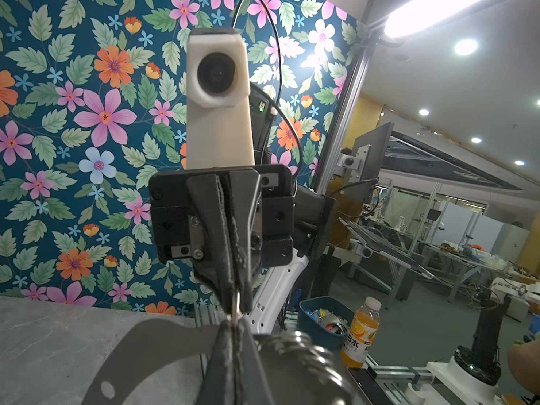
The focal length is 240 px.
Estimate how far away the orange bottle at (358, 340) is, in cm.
67.7
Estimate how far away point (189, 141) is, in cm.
17.3
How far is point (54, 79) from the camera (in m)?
0.579
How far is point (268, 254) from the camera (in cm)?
18.1
